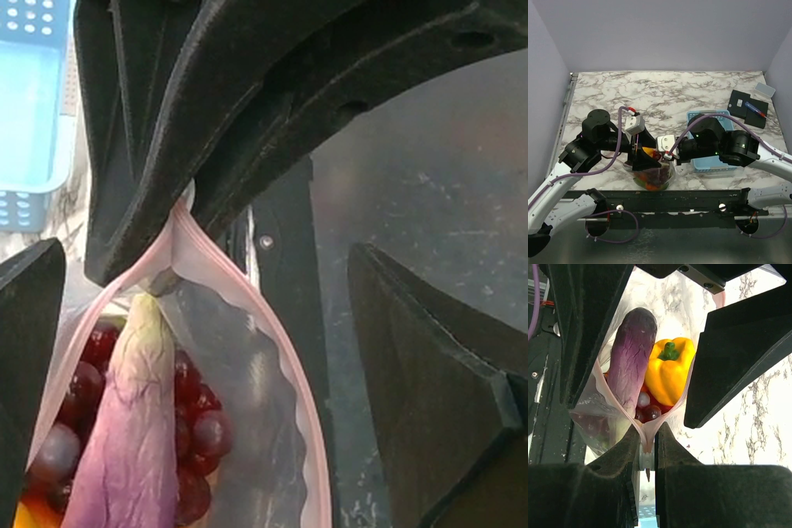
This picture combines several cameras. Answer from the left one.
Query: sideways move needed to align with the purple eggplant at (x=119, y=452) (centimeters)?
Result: left: 2.9 cm
